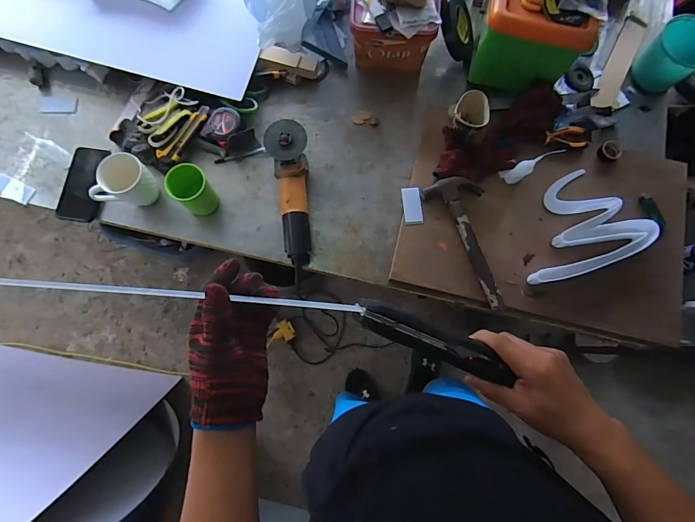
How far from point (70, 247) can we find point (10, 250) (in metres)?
0.238

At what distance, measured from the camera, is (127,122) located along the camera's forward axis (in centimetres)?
81.9

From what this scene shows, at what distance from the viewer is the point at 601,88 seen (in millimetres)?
860

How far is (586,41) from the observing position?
2.282 feet

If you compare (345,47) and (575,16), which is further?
(345,47)

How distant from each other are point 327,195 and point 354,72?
31.9 cm

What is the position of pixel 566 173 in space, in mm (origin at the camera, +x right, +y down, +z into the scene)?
(479, -191, 803)

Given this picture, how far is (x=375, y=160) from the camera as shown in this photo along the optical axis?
0.825 metres

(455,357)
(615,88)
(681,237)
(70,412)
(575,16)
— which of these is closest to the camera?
(455,357)

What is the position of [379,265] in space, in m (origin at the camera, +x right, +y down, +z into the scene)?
(0.068, 0.009, 0.785)

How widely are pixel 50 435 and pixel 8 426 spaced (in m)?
0.124

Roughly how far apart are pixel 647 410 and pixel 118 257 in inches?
88.10

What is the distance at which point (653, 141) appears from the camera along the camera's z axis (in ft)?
2.727

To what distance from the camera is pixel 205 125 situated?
0.803 meters

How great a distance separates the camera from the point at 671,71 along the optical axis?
2.517 ft

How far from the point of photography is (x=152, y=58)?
2.972ft

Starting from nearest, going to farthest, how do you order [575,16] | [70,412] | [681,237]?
[575,16] → [681,237] → [70,412]

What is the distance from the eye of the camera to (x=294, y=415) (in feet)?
4.569

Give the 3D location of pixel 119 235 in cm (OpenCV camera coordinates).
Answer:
(-79.0, -8.9, 128.1)

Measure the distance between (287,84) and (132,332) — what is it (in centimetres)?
115.2

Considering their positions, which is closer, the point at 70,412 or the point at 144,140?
the point at 144,140

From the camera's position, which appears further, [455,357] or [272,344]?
[272,344]

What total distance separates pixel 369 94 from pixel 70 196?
0.703 m
